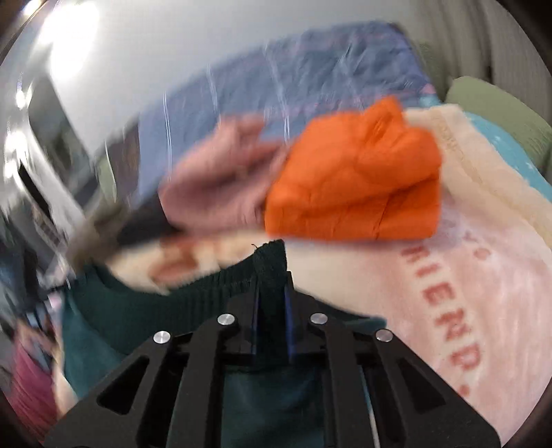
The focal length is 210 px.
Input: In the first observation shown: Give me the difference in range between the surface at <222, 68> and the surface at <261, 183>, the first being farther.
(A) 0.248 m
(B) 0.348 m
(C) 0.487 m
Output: (C) 0.487 m
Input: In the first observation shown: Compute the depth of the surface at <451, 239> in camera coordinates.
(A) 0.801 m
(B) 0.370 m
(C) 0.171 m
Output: (C) 0.171 m
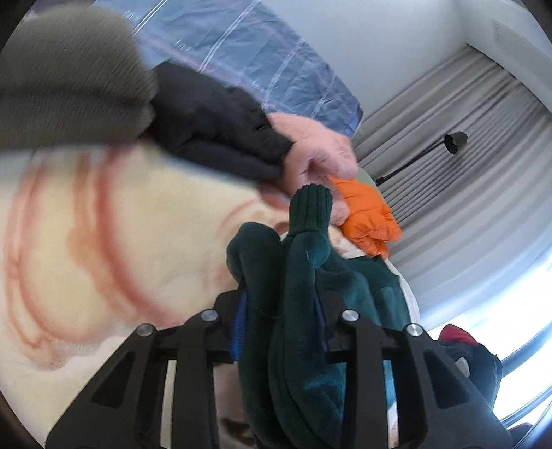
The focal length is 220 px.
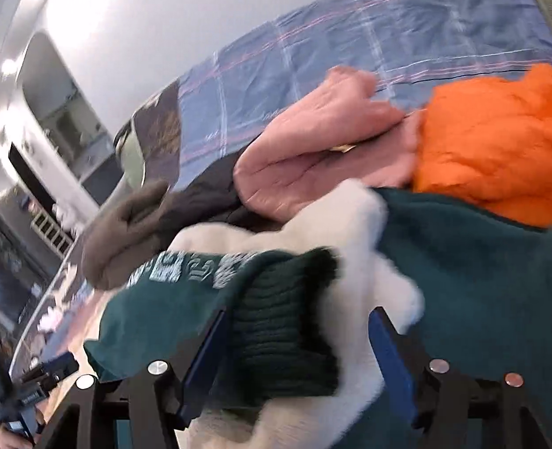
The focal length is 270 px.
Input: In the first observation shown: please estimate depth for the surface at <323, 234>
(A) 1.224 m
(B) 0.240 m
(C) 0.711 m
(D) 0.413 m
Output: (B) 0.240 m
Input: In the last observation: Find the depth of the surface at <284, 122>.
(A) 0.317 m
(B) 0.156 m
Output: (A) 0.317 m
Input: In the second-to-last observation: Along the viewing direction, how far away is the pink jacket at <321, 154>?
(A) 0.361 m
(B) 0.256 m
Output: (A) 0.361 m
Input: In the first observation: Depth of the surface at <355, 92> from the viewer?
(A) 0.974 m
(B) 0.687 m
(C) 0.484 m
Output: (B) 0.687 m
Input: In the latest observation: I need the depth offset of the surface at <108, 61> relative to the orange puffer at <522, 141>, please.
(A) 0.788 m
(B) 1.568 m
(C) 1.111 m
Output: (C) 1.111 m
